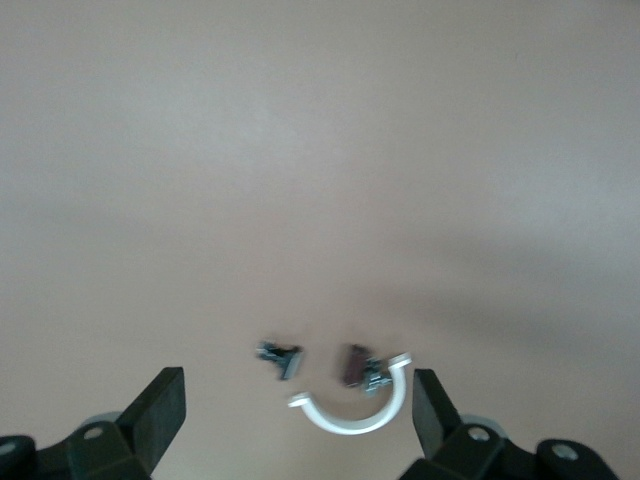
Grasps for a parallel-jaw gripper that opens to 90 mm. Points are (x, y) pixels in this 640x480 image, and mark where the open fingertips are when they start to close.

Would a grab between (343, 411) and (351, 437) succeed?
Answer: Yes

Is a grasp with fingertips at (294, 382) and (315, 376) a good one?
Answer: No

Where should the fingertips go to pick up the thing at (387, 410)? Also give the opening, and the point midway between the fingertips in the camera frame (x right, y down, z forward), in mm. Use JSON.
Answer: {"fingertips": [[370, 400], [387, 432]], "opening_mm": 61, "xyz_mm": [90, 278, 621]}

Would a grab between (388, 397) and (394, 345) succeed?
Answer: No

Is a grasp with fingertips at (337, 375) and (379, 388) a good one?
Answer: Yes

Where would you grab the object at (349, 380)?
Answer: [[356, 390], [368, 341]]

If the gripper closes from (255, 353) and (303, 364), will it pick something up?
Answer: Yes

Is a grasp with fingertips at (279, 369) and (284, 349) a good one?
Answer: No

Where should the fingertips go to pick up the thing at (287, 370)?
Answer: [[274, 383], [290, 334]]

